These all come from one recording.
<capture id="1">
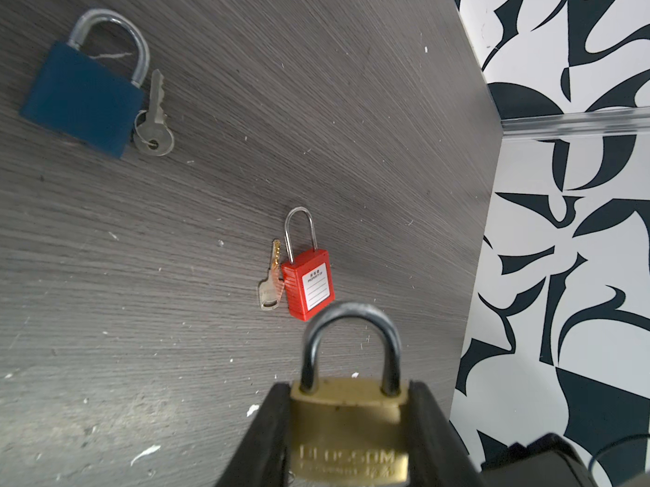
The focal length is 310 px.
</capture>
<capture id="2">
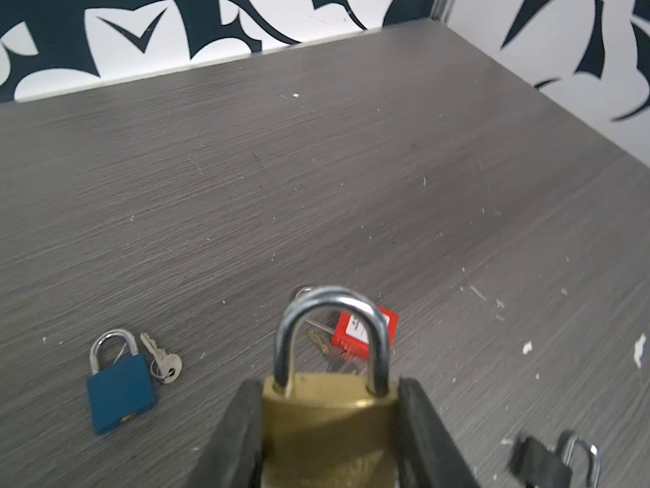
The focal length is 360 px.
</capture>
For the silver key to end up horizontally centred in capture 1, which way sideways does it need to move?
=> Right.
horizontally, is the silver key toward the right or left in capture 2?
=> Left.
